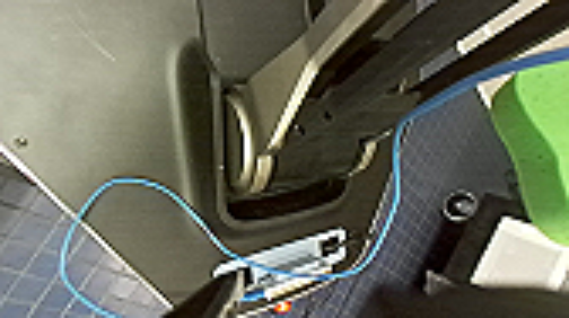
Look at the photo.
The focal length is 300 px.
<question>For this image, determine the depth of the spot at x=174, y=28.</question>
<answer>338 millimeters</answer>
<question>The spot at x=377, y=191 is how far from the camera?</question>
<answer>524 millimeters</answer>
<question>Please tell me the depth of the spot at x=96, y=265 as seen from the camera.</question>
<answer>616 millimeters</answer>
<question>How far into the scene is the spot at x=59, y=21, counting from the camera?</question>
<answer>285 millimeters</answer>
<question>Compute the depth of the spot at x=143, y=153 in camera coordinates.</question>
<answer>329 millimeters</answer>
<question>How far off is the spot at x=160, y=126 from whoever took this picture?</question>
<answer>336 millimeters</answer>
